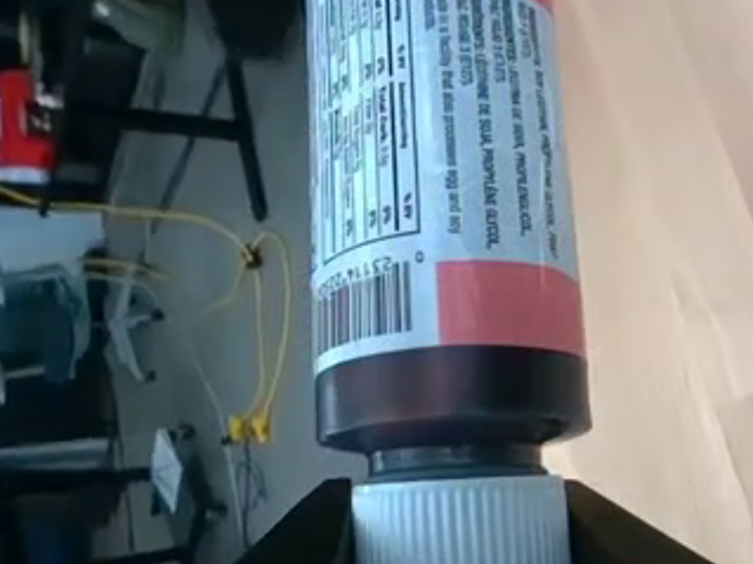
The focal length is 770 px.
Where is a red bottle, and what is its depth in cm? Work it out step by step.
Position in the image: (435, 164)
Edge pixels: (315, 377), (587, 370)
Span in the image = √((587 - 315)² + (377 - 370)²) = 272 px
True span ≈ 3.5 cm
Distance from the camera = focal length · true span / span in the image = 770 · 3.5 / 272 = 9.9 cm
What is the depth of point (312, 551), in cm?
8.1
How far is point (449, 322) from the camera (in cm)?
8.9
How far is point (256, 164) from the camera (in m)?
2.873
